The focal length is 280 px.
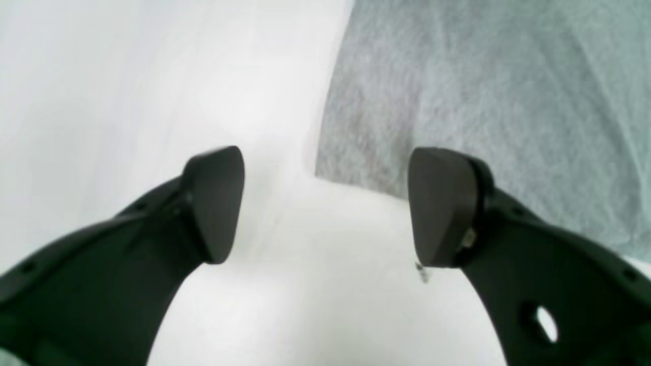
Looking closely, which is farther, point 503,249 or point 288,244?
point 288,244

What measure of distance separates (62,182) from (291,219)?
0.149m

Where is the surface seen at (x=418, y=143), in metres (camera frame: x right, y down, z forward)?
(0.066, -0.032, 0.208)

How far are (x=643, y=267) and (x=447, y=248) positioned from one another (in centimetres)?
24.8

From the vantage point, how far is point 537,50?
242 mm

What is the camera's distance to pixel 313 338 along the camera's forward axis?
17.1cm

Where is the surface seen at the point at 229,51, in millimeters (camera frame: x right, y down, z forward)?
(-77, -102, 208)

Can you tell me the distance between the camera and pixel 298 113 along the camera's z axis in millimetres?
203

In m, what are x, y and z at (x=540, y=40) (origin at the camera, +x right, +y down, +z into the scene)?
(0.188, -0.131, 0.245)

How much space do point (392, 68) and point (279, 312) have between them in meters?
0.197

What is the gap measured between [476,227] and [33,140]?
0.860 ft

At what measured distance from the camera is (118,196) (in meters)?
0.177

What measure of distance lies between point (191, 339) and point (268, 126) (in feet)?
0.472

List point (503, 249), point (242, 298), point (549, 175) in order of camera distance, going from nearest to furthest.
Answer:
1. point (503, 249)
2. point (242, 298)
3. point (549, 175)

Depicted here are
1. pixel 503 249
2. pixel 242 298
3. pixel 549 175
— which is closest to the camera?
pixel 503 249

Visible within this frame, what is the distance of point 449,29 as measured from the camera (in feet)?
0.770

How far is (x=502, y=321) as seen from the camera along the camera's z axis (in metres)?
0.071

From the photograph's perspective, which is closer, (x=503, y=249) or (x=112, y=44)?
(x=503, y=249)

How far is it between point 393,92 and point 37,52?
26.0 cm

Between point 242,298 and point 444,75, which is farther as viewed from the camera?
point 444,75

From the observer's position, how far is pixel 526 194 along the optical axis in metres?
0.209

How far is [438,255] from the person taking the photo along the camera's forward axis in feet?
0.268

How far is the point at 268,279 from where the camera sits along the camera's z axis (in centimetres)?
17.6
